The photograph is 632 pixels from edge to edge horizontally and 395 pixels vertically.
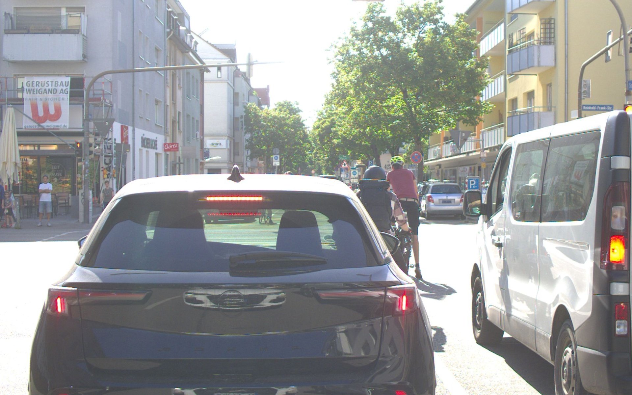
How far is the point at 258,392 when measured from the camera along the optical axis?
4.52 metres

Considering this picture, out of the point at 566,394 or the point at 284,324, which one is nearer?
the point at 284,324

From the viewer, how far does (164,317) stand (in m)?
4.53

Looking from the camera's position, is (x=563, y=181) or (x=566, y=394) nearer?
(x=563, y=181)

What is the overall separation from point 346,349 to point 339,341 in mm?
49

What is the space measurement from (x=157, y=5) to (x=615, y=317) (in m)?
51.6

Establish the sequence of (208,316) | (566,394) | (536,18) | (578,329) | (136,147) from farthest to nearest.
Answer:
(536,18), (136,147), (566,394), (578,329), (208,316)

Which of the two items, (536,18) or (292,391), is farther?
(536,18)

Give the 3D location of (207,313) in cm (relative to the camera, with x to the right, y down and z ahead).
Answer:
(-43, 48, 459)

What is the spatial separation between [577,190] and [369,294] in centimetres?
336

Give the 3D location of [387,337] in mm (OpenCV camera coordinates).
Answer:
(297, 579, 4573)

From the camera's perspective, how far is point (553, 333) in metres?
7.53

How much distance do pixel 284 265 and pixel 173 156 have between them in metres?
58.5

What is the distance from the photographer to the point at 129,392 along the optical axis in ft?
14.8

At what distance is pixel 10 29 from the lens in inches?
1845

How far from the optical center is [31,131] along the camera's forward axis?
46768 mm

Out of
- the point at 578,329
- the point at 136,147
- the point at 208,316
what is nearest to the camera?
the point at 208,316

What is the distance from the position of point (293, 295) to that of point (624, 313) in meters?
2.41

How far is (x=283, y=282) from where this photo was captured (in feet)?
15.2

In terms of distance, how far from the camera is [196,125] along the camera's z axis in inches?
2911

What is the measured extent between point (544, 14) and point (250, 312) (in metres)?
48.7

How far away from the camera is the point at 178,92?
6597 cm

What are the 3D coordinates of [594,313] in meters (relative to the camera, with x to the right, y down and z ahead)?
(1.63, 0.69, 6.54)
